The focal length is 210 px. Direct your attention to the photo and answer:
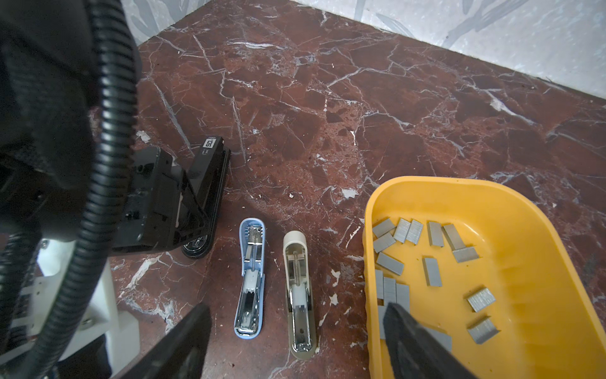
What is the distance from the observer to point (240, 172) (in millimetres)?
307

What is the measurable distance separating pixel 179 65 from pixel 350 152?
1.249ft

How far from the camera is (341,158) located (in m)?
0.312

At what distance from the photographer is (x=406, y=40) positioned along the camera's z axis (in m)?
0.434

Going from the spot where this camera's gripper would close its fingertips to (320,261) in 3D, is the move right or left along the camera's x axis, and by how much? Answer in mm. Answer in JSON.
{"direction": "right", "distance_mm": 30}

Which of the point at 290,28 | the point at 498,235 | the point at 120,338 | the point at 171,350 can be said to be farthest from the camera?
the point at 290,28

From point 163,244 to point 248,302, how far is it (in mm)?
109

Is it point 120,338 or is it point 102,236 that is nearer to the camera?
point 102,236

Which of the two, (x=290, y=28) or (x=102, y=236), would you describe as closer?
(x=102, y=236)

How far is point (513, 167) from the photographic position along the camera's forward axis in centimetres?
29.4

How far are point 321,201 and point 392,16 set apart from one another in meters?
0.449

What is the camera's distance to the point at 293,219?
273 mm

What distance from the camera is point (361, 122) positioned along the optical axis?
341 mm

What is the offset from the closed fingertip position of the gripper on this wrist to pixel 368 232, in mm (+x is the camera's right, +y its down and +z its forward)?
(68, -15, 100)

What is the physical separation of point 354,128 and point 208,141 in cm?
21.9

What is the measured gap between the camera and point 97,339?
12.8 centimetres

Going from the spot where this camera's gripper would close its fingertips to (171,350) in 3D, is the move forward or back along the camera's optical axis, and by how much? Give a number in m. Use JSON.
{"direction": "back", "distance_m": 0.027}

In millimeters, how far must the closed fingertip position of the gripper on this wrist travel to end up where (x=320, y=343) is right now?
153

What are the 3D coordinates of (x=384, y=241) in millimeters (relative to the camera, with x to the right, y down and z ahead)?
(105, 55, 249)

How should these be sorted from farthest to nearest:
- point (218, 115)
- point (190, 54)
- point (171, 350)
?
1. point (190, 54)
2. point (218, 115)
3. point (171, 350)

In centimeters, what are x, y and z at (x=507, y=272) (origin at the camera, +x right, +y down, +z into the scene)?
(21.9, 7.8, 22.0)

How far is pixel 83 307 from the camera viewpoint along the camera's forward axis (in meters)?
0.079

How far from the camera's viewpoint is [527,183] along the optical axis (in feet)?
0.929

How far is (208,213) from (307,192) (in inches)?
5.00

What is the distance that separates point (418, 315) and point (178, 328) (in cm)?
22.9

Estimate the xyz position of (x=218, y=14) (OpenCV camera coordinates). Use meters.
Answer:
(-0.185, -0.401, 0.517)

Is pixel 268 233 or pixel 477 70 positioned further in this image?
pixel 477 70
